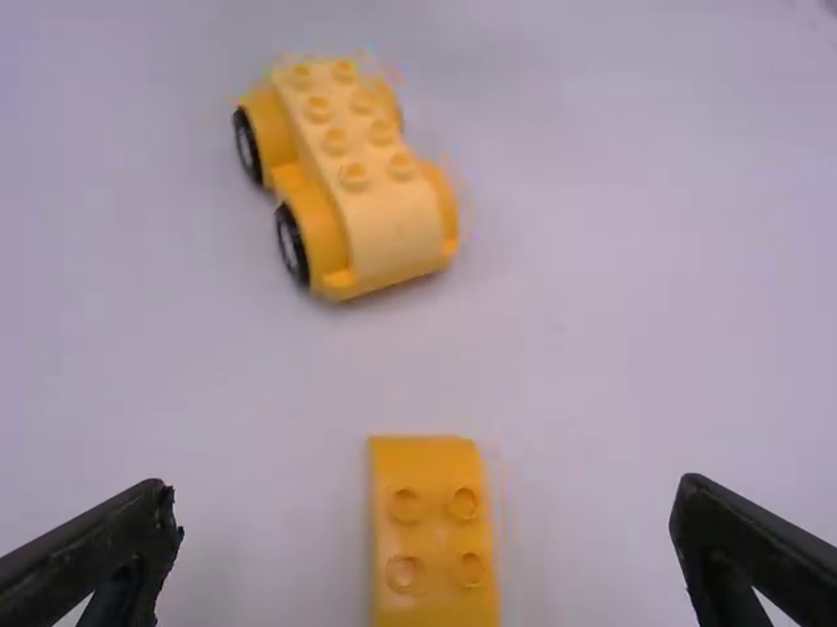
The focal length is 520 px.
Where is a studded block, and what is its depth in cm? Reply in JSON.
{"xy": [434, 534], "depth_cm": 13.2}
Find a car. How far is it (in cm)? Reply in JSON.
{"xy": [347, 176], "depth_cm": 15.8}
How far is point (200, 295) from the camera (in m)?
0.177
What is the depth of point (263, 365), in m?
0.169
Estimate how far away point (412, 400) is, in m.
0.172
